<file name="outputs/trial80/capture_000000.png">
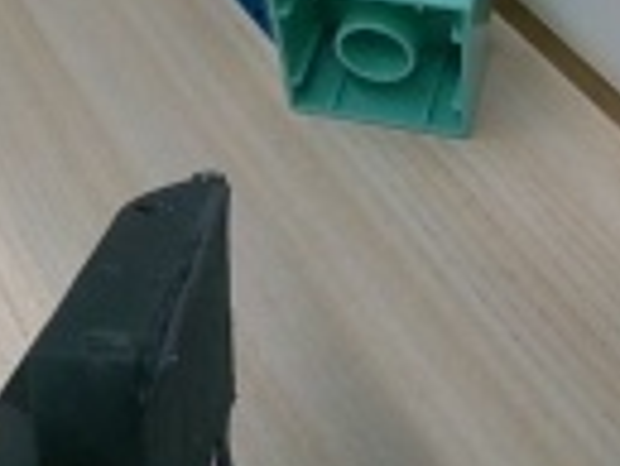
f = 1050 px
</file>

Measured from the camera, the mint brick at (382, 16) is 15.8 cm away.
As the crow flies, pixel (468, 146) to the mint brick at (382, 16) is 2.8 cm.
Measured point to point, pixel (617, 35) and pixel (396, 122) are 3.9 cm apart.
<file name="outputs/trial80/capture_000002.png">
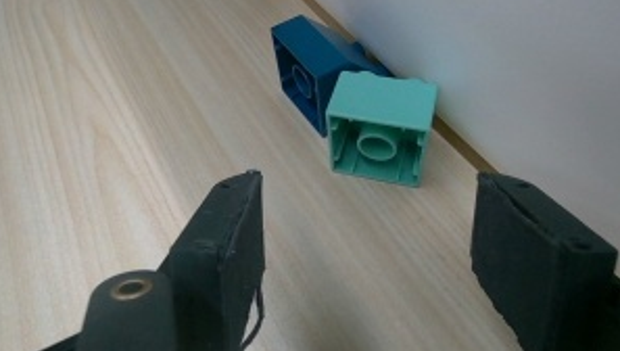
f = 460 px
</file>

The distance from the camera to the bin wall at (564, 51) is 9.9 cm.
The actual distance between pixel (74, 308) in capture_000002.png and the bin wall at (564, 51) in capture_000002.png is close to 15.5 cm.
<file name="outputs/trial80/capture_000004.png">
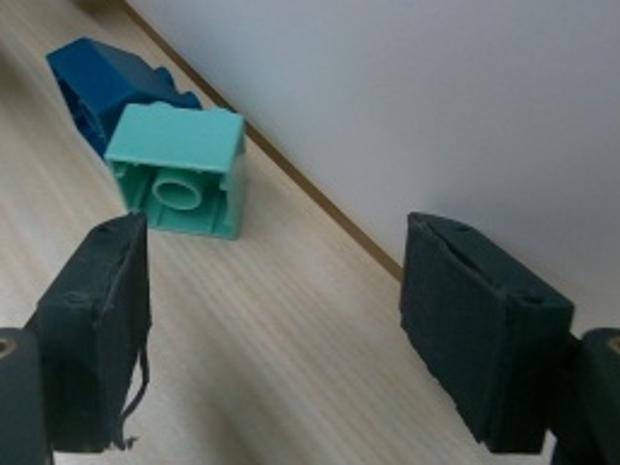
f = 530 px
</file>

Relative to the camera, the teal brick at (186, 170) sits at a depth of 13.1 cm.
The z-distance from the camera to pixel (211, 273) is 14.2 cm.
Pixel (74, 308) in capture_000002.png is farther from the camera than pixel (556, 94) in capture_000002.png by 3.6 cm.
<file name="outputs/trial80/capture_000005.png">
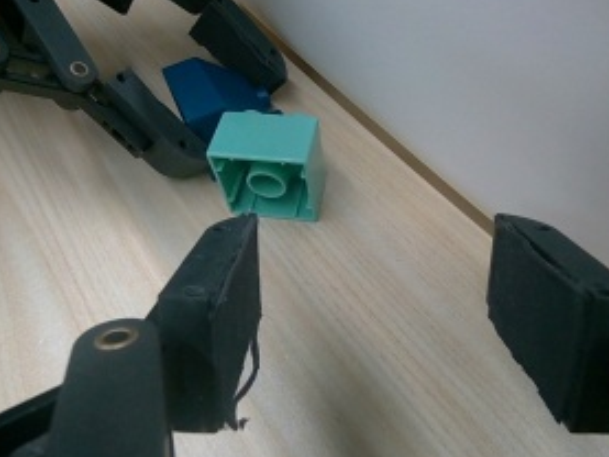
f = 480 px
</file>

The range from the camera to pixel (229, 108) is 16.0 cm.
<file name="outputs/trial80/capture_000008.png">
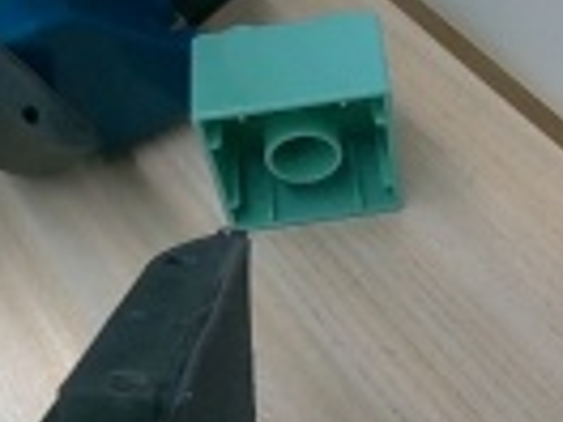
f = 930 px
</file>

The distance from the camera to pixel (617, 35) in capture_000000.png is 15.2 cm.
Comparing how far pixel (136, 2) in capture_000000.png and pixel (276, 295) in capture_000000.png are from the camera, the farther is pixel (136, 2) in capture_000000.png.
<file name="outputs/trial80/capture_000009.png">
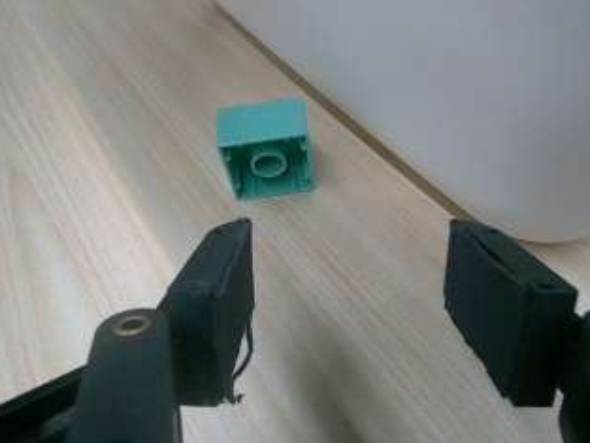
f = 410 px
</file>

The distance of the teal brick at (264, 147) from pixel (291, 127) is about 1.3 cm.
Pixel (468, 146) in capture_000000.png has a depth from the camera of 17.2 cm.
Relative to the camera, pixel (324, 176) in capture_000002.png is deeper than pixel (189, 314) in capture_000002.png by 9.4 cm.
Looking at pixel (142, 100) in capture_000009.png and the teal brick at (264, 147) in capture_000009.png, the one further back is pixel (142, 100) in capture_000009.png.
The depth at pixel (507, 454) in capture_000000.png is 14.4 cm.
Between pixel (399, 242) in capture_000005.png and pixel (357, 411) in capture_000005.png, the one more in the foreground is pixel (357, 411) in capture_000005.png.
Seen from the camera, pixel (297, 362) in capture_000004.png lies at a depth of 13.1 cm.
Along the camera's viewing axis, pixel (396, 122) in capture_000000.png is 17.4 cm out.
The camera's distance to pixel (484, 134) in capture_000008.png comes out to 17.7 cm.
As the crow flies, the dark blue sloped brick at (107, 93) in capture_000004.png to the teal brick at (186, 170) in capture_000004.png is 3.1 cm.
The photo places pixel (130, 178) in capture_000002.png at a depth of 17.0 cm.
